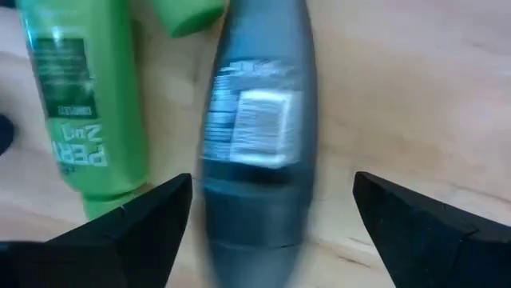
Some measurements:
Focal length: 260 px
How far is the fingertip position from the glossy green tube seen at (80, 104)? 0.083m
